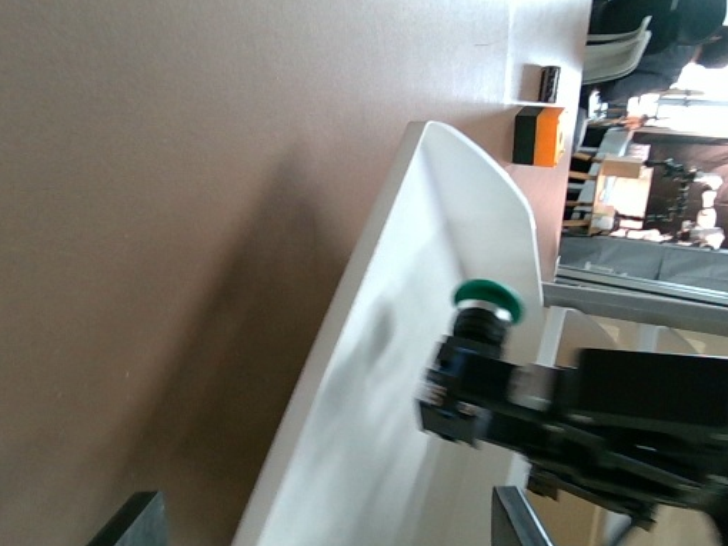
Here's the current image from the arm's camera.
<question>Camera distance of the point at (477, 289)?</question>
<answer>Depth: 34.5cm.</answer>
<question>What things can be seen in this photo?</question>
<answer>White bin, black robotic arm with green tip, two-coloured block, small dark cylinder, brown surface, chair, gripper fingers</answer>
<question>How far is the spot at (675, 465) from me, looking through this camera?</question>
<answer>I'd say 23.7cm.</answer>
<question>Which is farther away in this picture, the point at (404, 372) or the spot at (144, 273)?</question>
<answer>The point at (404, 372) sits farther back.</answer>
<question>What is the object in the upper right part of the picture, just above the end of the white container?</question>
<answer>It is a small block or box that is orange on one side and black on the other.</answer>
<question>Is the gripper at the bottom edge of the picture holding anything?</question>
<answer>No, its fingers are wide apart and don't appear to be gripping anything, though the wall of a white container is in view between them.</answer>
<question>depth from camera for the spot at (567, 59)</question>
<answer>The spot at (567, 59) sits about 120.9cm away.</answer>
